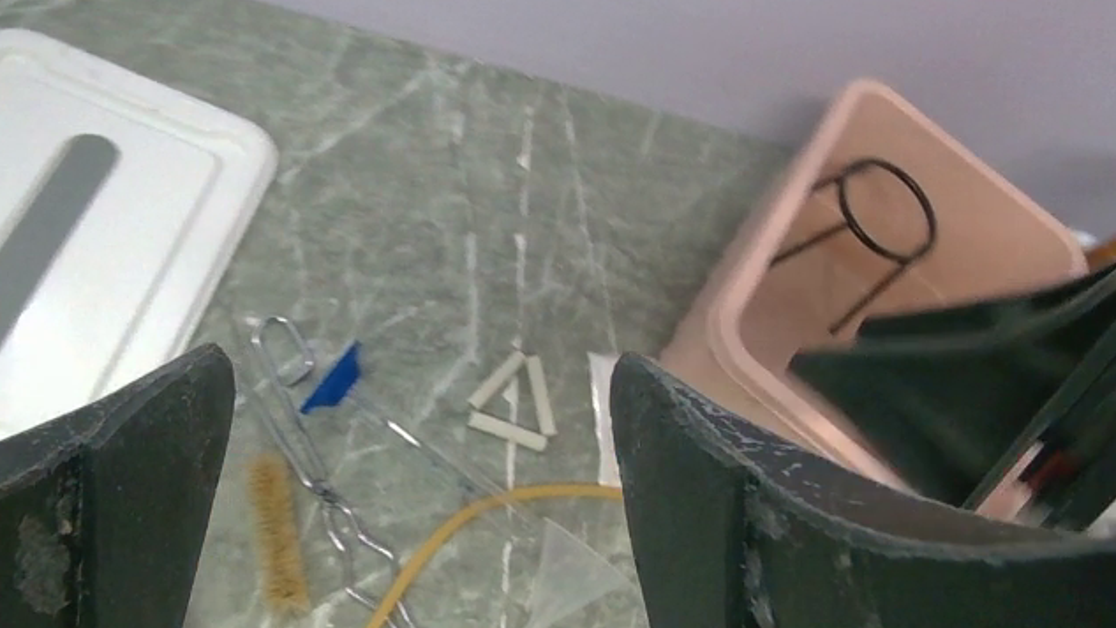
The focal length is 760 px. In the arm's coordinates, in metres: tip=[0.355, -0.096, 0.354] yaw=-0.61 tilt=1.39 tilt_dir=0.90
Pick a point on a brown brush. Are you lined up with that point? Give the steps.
Brown brush: pixel (279, 553)
Going straight down, the gripper lands at: (266, 567)
Error right in the picture: about 0.006 m
Error up in the picture: about 0.007 m
Picture right, in the arm's axes = (cos(yaw), sin(yaw)) = (cos(-0.61), sin(-0.61)) = (0.820, -0.573)
Picture up, in the arm's axes = (-sin(yaw), cos(yaw)) = (0.573, 0.820)
Move = error right * picture right + error up * picture up = 0.006 * (0.820, -0.573) + 0.007 * (0.573, 0.820) = (0.009, 0.002) m
Goal = tip + move = (0.355, -0.096) + (0.009, 0.002) = (0.364, -0.094) m
Distance to move = sqrt(0.009^2 + 0.002^2) = 0.009 m
Lined up (within 0.02 m)? 0.009 < 0.02, so yes
